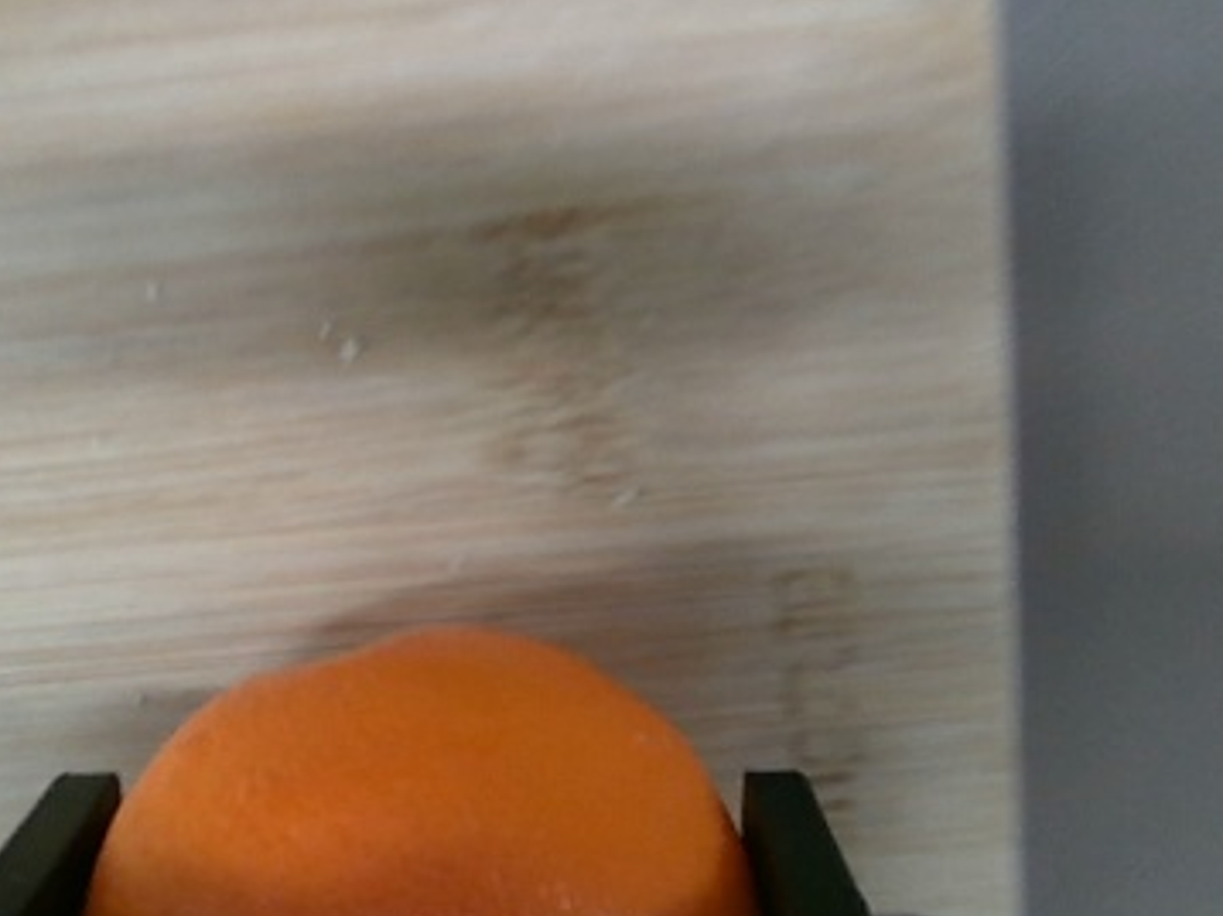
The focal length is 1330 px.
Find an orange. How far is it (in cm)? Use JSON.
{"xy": [428, 880], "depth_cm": 12.3}
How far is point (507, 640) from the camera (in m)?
0.155
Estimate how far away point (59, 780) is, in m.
0.152
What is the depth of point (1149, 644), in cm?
18.6
